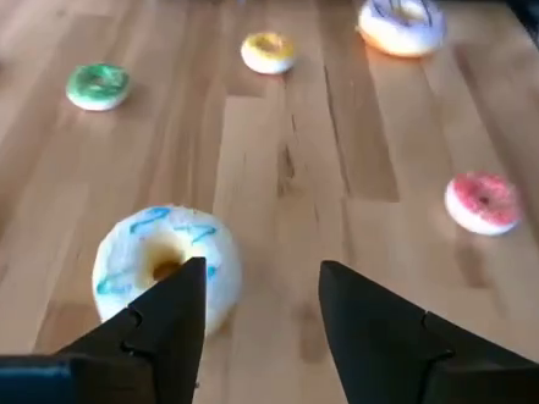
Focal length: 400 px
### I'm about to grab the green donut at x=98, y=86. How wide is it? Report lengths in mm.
About 50 mm

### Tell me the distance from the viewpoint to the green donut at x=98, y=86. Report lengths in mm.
About 327 mm

